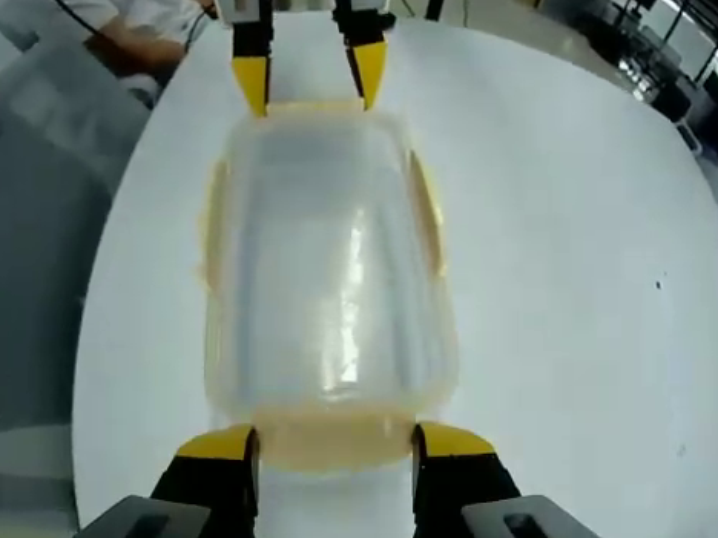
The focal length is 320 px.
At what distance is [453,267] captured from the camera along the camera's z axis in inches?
9.74

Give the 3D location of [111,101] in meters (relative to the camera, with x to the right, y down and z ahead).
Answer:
(-0.264, -0.186, 0.243)

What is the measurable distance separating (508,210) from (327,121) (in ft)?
0.599

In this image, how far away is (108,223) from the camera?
230 millimetres

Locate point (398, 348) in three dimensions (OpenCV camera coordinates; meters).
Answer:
(0.023, 0.047, 0.188)

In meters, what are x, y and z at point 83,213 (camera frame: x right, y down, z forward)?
(-0.255, -0.054, 0.221)

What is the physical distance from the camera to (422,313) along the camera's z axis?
0.203m

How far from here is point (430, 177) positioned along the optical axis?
282 mm

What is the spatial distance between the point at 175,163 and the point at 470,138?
0.298m

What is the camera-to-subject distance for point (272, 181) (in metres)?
0.231

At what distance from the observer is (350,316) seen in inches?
7.66

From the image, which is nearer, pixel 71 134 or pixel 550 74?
pixel 71 134

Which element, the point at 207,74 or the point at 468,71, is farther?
the point at 468,71

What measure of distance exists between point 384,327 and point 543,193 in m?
0.235

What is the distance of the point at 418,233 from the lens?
0.227 meters

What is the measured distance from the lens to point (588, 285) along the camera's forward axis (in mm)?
258

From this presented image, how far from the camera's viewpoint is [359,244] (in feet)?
0.703

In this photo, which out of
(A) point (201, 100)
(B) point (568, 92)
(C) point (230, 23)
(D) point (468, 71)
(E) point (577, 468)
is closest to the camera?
(C) point (230, 23)

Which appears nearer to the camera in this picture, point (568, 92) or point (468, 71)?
point (468, 71)

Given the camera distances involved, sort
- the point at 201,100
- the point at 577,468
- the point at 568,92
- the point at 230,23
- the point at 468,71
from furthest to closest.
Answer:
the point at 568,92, the point at 468,71, the point at 201,100, the point at 577,468, the point at 230,23

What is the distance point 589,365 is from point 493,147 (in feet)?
0.776

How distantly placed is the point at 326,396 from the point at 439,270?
120 mm

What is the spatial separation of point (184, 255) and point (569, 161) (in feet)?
1.409
